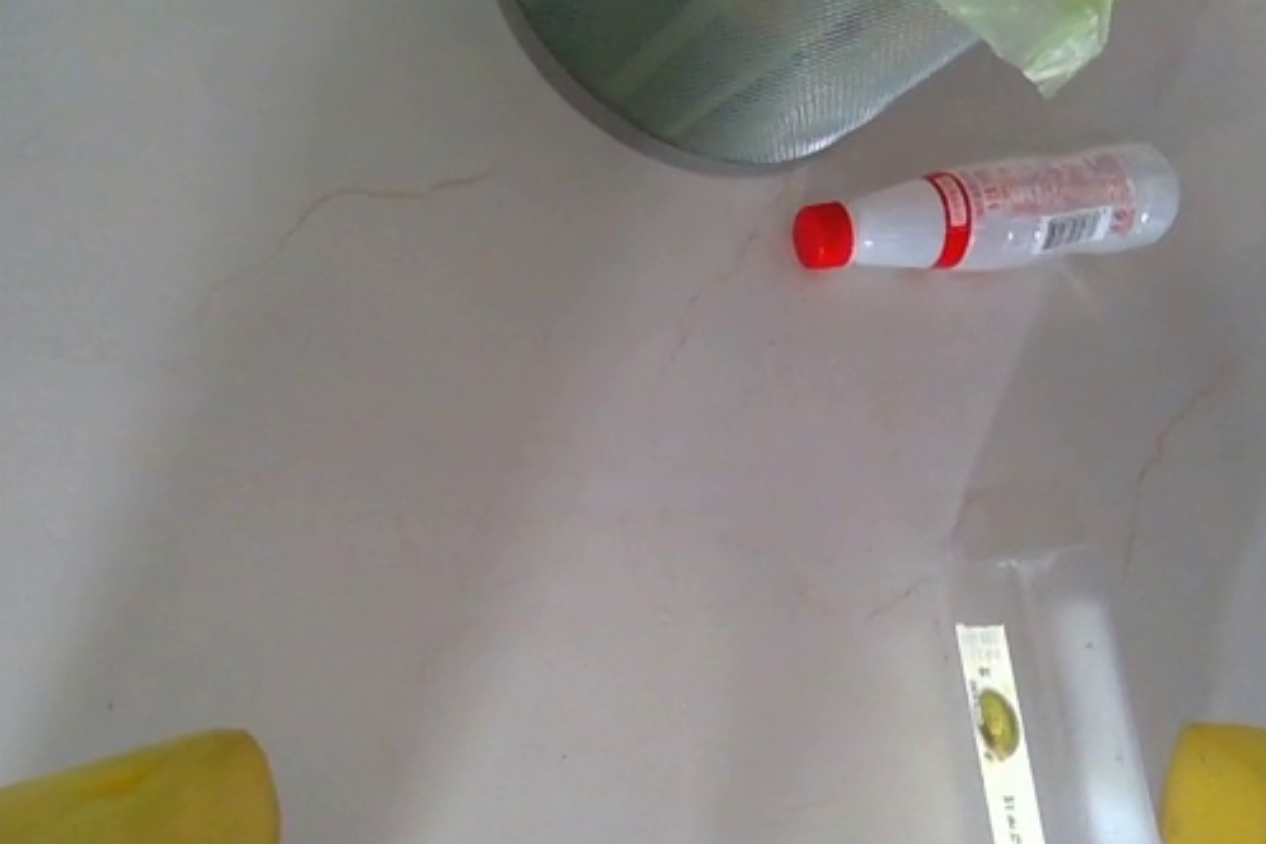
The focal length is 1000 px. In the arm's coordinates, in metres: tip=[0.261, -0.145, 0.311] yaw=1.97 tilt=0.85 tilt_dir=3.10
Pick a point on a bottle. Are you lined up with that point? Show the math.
Bottle: pixel (1018, 212)
Spot straight below the gripper: (351, 731)
Error right in the image ≈ 0.275 m
Error up in the image ≈ 0.231 m
Image right, in the arm's axes = (cos(yaw), sin(yaw)) = (cos(1.97), sin(1.97)) = (-0.389, 0.921)
Image up, in the arm's axes = (-sin(yaw), cos(yaw)) = (-0.921, -0.389)
Move = error right * image right + error up * image up = 0.275 * (-0.389, 0.921) + 0.231 * (-0.921, -0.389) = (-0.320, 0.163) m
Target = tip + move = (0.261, -0.145) + (-0.320, 0.163) = (-0.059, 0.018) m
Length of the move = sqrt((-0.320)^2 + 0.163^2) = 0.359 m
Lined up (within 0.02 m)? 0.359 >= 0.02, so no
